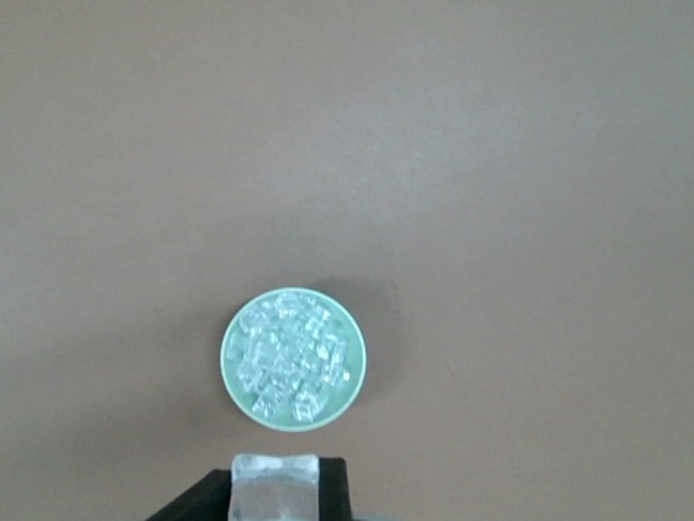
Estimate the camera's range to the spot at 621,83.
57.1 cm

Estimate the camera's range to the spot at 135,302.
55.5 cm

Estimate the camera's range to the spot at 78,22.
53.6 cm

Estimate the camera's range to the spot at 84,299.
55.1 cm

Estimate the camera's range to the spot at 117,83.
54.2 cm

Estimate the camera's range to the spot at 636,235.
58.1 cm

